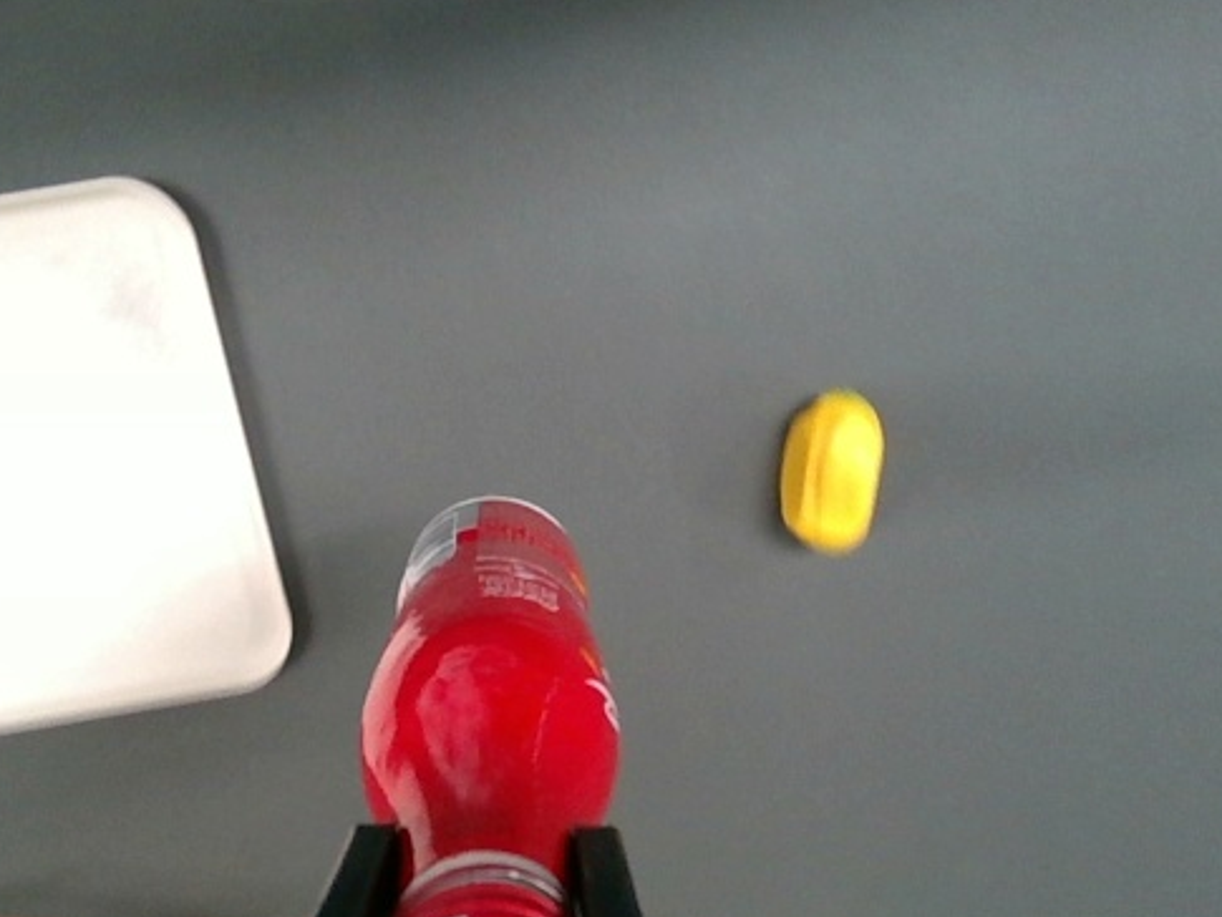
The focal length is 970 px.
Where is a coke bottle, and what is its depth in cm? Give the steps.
Pixel: (487, 716)
Edge pixels: (369, 801), (603, 818)
Apparent span = √((603 − 369)² + (818 − 801)²) = 235 px
True span ≈ 4.1 cm
Distance from the camera = focal length × true span / apparent span = 970 × 4.1 / 235 = 16.9 cm
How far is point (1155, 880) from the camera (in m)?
0.641
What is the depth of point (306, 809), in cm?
56.7
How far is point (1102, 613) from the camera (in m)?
0.576
